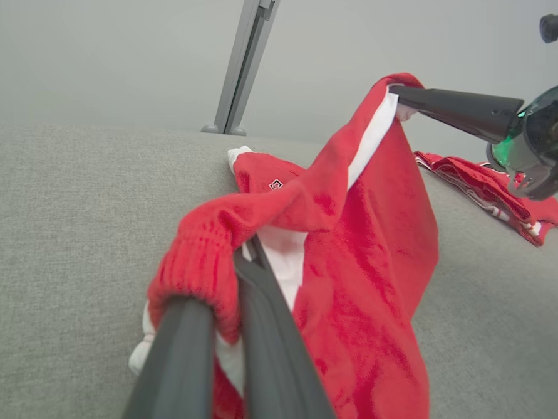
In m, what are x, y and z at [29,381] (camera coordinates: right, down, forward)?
(-0.115, 0.080, 0.125)

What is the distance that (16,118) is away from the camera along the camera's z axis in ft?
1.678

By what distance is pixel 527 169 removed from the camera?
8.50 inches

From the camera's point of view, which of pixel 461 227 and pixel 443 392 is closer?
pixel 443 392

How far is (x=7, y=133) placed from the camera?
0.252m

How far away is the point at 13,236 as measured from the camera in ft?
0.564

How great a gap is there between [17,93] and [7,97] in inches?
0.82

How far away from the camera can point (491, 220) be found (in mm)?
431

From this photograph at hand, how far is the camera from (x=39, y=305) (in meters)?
0.150

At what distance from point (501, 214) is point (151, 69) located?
608 mm

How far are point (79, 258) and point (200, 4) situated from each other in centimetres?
51.9

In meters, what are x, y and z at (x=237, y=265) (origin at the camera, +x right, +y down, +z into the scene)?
(-0.012, 0.015, 0.083)

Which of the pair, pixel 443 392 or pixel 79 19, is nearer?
pixel 443 392

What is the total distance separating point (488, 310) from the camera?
284 millimetres

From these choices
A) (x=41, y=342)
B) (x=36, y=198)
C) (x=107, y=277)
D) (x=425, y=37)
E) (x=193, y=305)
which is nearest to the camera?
(x=193, y=305)

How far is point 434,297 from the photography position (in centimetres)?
26.6

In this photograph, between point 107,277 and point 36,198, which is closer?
point 107,277

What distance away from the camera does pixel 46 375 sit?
13.0cm

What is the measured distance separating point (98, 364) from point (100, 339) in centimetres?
1.2

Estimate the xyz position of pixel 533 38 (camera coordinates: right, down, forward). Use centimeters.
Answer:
(66.8, -45.0, 86.7)

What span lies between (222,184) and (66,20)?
17.42 inches

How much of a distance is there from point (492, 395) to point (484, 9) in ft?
2.818

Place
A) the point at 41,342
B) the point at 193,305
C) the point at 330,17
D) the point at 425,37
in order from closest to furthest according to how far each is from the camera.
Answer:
the point at 193,305, the point at 41,342, the point at 330,17, the point at 425,37
